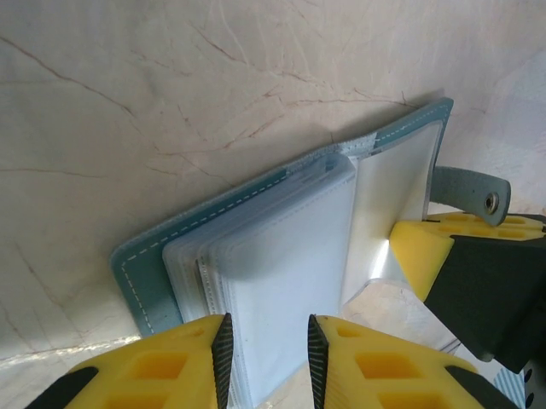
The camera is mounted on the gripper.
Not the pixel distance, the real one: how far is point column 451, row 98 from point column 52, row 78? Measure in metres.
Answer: ~0.173 metres
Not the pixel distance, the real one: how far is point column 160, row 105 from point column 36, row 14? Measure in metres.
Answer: ~0.027 metres
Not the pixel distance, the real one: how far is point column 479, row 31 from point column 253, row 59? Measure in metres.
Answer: ~0.131 metres
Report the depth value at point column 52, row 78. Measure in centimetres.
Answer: Close to 6.2 centimetres.
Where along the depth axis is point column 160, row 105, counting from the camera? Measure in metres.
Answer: It's 0.078 metres away.
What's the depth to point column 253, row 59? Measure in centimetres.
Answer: It's about 8.8 centimetres away.
